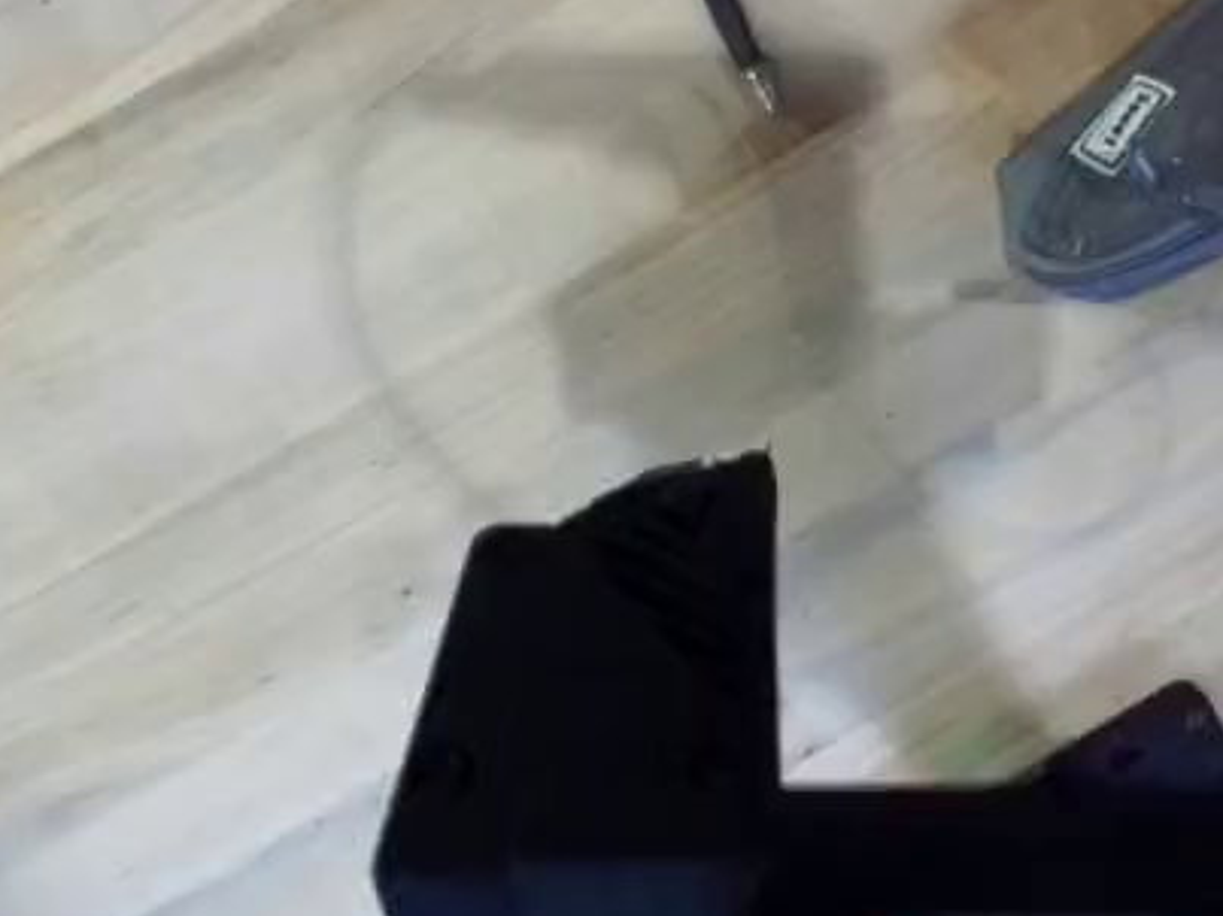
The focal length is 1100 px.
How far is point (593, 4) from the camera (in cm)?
41.7
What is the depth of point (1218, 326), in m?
0.468
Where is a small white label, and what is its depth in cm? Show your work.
Position in the image: (1103, 147)
Opposite edges: (1092, 165), (1154, 79)
Size in pixels = √((1154 − 1092)² + (165 − 79)²) = 106 px
Actual size ≈ 3.9 cm
Distance = focal length × actual size ÷ size in pixels = 1100 × 3.9 ÷ 106 = 40.5 cm
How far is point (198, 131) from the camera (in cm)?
41.0
